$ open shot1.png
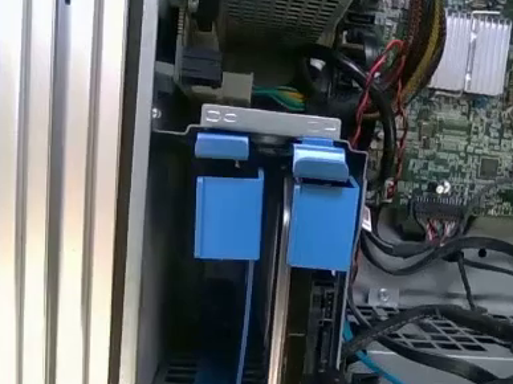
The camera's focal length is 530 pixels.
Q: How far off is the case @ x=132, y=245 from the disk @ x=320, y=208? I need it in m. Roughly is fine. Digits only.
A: 0.06
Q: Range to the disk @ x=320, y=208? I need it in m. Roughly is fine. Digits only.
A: 0.16
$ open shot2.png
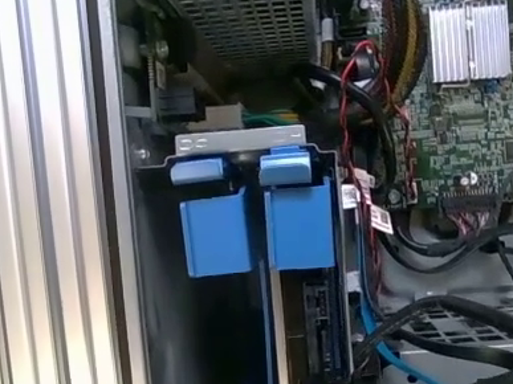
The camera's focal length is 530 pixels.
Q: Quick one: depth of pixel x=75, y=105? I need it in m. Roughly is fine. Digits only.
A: 0.36
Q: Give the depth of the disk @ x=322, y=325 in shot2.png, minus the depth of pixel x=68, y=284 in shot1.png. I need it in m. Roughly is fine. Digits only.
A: -0.15
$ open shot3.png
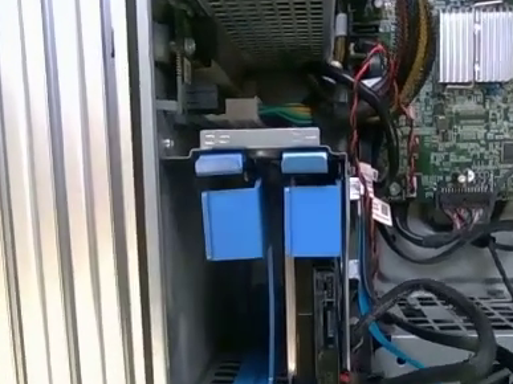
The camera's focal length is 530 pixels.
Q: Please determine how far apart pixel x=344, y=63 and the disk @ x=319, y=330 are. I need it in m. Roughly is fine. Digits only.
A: 0.18
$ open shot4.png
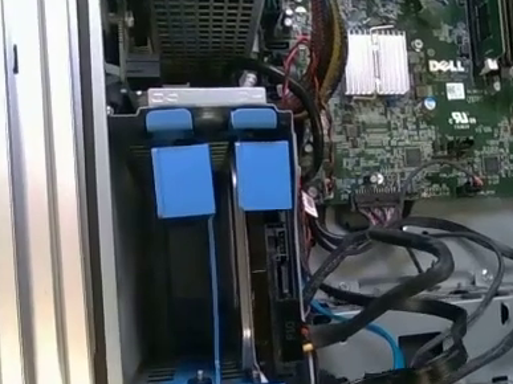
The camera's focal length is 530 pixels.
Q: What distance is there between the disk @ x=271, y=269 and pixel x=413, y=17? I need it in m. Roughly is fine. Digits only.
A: 0.25
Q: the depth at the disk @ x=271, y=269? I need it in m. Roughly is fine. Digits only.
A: 0.19
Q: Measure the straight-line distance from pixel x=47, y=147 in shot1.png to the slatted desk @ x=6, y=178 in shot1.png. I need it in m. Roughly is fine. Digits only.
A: 0.03
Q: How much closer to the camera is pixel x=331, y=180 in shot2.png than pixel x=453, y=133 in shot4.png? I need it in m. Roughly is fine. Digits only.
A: 0.18
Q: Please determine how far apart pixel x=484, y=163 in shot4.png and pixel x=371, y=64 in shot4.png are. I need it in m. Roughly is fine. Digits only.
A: 0.10
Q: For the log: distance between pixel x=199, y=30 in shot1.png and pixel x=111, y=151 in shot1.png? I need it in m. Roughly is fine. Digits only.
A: 0.15
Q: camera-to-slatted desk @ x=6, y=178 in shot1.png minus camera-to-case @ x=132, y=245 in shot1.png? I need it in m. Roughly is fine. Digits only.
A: 0.16
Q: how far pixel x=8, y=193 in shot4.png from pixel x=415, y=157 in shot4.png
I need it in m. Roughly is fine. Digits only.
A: 0.26
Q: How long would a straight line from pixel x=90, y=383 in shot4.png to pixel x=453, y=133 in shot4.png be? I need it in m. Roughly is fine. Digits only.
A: 0.29
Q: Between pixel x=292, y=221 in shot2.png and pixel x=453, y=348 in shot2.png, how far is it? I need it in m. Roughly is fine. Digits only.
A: 0.09
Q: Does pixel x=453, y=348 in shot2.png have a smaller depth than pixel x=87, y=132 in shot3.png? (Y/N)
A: Y
